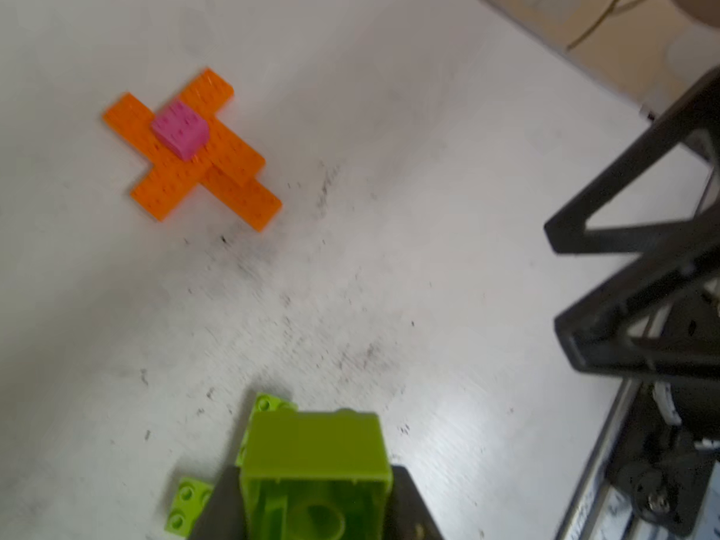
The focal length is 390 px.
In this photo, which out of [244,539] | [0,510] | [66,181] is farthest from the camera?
[66,181]

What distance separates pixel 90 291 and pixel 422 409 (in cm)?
27.6

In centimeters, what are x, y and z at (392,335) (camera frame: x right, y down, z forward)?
(2.5, 5.0, 33.2)

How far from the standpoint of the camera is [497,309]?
1.179ft

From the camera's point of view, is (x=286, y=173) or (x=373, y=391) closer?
(x=373, y=391)

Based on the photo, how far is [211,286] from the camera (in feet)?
1.010

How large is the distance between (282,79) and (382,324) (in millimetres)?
237

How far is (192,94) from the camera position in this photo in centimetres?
32.6

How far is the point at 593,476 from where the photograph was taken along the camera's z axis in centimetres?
33.9

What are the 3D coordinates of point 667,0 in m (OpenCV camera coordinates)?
(0.314, -0.262, 0.445)

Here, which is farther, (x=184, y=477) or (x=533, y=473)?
(x=533, y=473)

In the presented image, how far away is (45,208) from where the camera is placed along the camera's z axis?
292 millimetres

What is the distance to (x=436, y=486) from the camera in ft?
1.017

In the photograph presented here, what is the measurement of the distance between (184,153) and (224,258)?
0.085 m

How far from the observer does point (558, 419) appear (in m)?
0.346

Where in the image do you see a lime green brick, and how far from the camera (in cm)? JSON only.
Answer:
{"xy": [312, 513], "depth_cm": 9.0}

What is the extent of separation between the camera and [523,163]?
1.336 feet

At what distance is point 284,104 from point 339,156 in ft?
0.232
